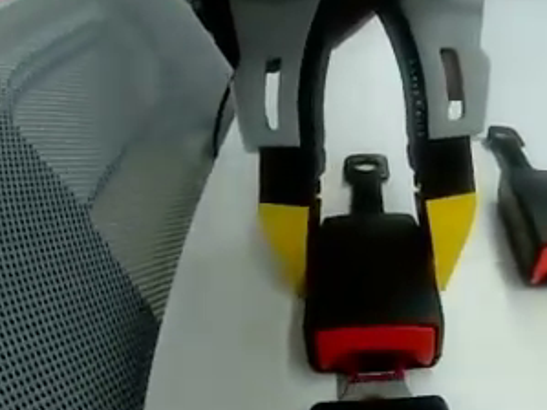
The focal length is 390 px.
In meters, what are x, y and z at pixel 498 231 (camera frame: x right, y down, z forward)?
(0.123, 0.011, 0.189)

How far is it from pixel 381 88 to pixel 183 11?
0.208 metres

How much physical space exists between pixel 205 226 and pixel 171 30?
204 mm

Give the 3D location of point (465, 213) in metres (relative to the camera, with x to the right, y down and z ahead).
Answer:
(0.076, 0.001, 0.142)

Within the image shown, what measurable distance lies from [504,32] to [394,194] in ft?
1.473

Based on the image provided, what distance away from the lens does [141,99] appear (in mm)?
285

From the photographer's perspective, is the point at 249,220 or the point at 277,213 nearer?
the point at 277,213

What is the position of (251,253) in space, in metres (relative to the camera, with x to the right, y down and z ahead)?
(-0.012, 0.026, 0.213)

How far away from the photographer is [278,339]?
165mm

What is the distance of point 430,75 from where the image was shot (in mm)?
130

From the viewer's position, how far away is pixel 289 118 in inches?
5.58

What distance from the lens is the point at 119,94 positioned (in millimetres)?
267

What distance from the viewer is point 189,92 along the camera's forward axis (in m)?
0.338

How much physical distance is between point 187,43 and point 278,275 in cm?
26.0

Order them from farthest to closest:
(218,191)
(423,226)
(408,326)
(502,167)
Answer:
1. (218,191)
2. (502,167)
3. (423,226)
4. (408,326)

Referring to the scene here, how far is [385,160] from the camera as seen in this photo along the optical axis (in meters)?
0.243

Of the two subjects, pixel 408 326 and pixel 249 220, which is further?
pixel 249 220

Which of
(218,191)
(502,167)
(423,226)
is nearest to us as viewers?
(423,226)

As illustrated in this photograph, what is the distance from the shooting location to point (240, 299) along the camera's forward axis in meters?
0.188

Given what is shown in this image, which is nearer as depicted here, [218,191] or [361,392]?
[361,392]

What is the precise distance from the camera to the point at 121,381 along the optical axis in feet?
0.541

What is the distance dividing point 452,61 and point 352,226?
0.269 ft

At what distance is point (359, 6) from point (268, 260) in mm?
133
